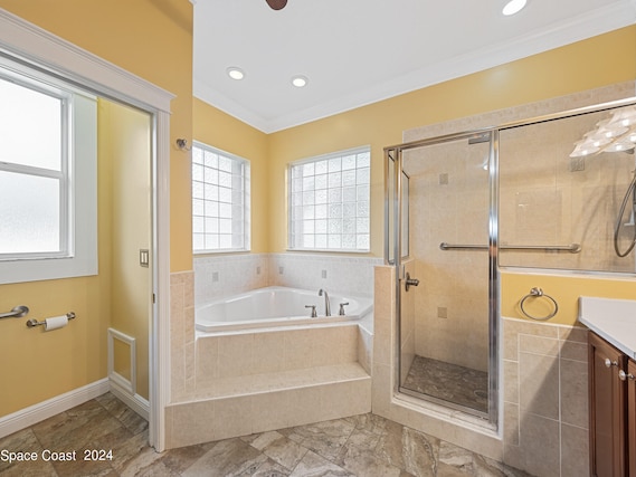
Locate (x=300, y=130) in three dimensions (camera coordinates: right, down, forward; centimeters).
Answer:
(-24, -137, 322)

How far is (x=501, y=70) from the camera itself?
85.1 inches

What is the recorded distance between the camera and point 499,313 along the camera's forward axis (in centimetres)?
150

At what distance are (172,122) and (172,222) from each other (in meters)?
0.63

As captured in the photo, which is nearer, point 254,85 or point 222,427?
point 222,427

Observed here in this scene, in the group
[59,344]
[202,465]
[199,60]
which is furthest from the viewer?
[199,60]

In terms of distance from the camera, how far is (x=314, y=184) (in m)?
3.26

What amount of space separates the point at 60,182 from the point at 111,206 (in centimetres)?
33

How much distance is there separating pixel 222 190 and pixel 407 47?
91.6 inches

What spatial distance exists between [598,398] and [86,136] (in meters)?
3.49

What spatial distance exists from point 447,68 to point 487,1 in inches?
24.6

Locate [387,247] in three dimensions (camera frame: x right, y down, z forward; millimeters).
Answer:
(512, 69, 1913)

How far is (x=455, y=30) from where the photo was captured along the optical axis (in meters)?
1.96

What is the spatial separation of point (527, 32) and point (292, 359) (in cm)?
306

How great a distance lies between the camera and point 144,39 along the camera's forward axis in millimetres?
1436

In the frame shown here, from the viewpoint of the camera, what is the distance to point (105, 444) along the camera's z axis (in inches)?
59.3

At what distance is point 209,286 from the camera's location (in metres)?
2.69

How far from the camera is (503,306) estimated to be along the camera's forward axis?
1.47 metres

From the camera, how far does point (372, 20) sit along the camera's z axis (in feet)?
6.09

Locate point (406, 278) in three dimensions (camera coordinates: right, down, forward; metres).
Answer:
(0.67, 0.31, 1.97)

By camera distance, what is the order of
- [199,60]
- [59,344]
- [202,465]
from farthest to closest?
[199,60] → [59,344] → [202,465]

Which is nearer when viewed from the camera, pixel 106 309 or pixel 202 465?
pixel 202 465

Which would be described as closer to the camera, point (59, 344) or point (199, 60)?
point (59, 344)
